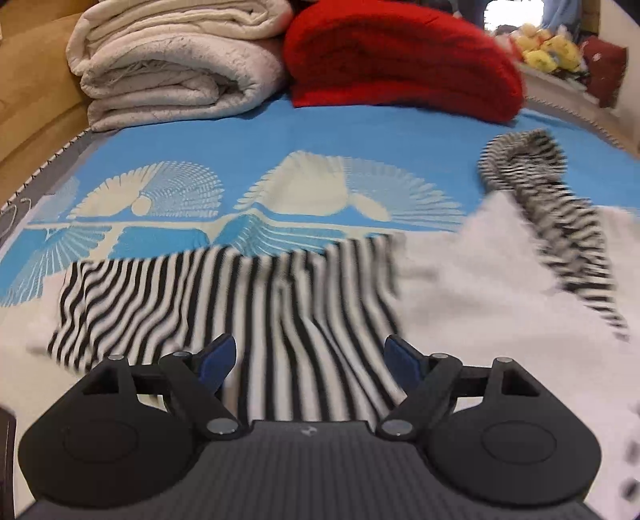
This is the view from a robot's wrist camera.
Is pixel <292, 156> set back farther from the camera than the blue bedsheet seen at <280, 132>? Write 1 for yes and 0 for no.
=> 0
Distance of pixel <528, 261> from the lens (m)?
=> In camera coordinates, pixel <528, 261> has a depth of 0.248 metres.
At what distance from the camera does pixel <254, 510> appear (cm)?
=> The camera is separated from pixel <254, 510> by 3.7 centimetres.
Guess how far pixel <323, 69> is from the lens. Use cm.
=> The z-distance from the camera to pixel <323, 69> is 52.8 centimetres.
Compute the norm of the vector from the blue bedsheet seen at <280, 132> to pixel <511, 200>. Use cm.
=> The estimated distance from pixel <511, 200> to the blue bedsheet seen at <280, 132> is 38.9 centimetres.
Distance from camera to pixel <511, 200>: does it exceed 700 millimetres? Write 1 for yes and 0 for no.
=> 0
